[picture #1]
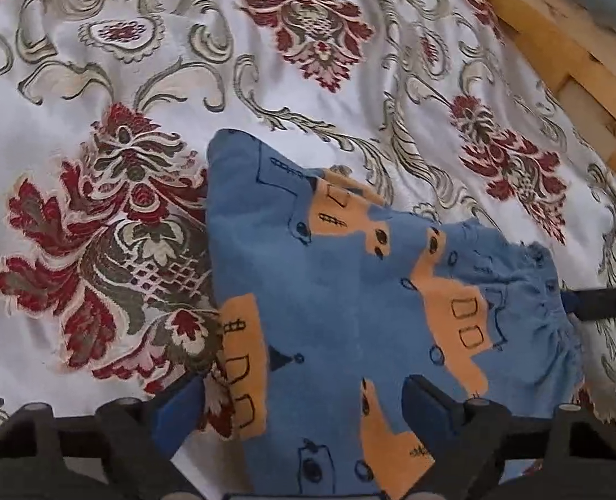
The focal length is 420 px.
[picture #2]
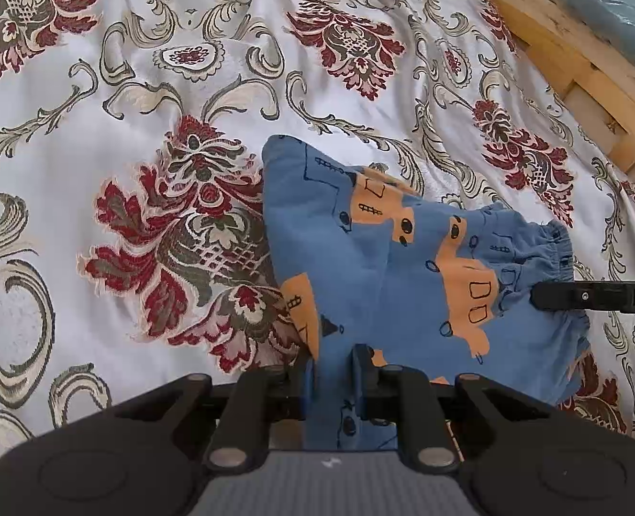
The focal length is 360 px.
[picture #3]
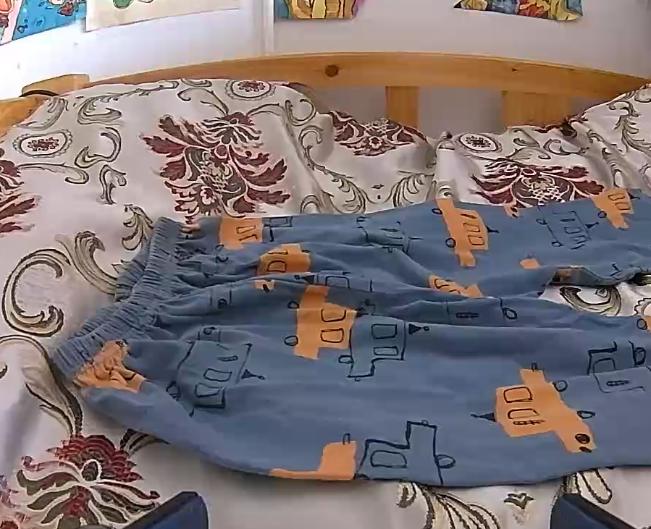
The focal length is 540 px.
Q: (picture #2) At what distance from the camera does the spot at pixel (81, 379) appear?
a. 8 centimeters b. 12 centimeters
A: b. 12 centimeters
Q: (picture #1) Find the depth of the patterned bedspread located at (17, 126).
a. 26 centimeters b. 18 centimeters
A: b. 18 centimeters
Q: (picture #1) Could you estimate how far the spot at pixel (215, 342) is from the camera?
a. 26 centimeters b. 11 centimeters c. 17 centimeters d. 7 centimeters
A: c. 17 centimeters
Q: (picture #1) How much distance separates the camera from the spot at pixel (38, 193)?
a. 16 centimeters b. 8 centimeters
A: a. 16 centimeters
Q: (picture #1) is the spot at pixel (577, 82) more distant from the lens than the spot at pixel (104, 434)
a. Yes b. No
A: a. Yes
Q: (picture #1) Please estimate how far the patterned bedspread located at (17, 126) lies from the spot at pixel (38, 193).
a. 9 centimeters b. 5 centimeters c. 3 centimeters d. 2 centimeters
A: b. 5 centimeters
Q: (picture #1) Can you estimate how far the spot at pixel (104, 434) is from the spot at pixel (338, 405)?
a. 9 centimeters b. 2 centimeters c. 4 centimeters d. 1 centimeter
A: a. 9 centimeters
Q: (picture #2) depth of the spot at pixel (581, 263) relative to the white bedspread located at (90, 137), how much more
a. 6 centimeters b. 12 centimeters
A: b. 12 centimeters
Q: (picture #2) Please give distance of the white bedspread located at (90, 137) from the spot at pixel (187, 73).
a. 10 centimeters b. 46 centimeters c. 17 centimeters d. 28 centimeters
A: a. 10 centimeters
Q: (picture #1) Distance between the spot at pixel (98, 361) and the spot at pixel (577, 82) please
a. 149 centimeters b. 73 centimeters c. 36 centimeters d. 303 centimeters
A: b. 73 centimeters
